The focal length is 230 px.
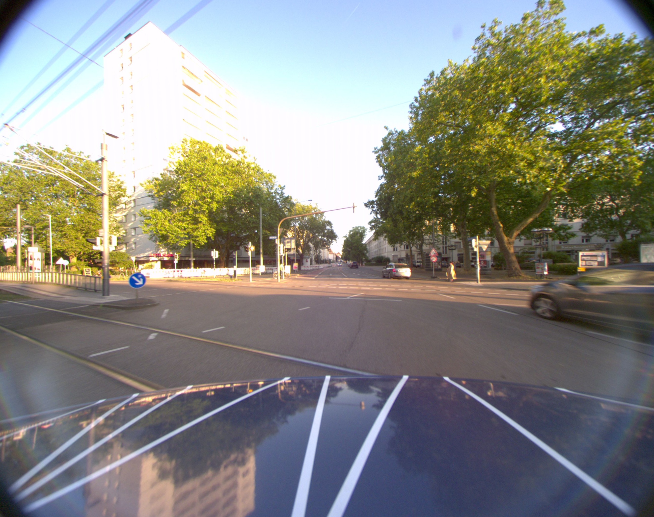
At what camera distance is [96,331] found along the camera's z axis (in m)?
6.02

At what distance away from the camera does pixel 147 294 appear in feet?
44.4

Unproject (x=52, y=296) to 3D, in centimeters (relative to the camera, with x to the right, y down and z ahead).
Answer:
(-1543, 198, 1284)

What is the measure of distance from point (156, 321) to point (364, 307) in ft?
21.7

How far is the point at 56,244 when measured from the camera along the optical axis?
1495 inches

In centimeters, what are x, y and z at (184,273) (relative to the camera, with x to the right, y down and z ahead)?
(-2171, 184, 3472)

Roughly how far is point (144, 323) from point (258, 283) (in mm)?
13227

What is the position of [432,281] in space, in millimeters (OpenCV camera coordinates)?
(9700, 1855, 21322)

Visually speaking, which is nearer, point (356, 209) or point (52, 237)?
point (356, 209)

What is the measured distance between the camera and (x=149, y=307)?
339 inches

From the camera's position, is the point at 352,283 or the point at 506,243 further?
the point at 506,243

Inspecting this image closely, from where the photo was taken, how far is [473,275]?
1007 inches

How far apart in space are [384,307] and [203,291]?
1167cm

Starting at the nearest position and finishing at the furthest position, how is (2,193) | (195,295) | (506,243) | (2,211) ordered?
(195,295)
(506,243)
(2,211)
(2,193)

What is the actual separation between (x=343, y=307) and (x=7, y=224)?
61878 millimetres

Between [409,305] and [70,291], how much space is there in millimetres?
20211

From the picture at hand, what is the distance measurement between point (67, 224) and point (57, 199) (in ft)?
16.3

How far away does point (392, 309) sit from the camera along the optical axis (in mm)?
8002

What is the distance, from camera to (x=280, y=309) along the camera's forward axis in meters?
8.10

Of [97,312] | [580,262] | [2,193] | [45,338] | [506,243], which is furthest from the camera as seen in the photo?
[2,193]

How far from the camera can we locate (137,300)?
11255mm

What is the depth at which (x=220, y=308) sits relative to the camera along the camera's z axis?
27.9 ft
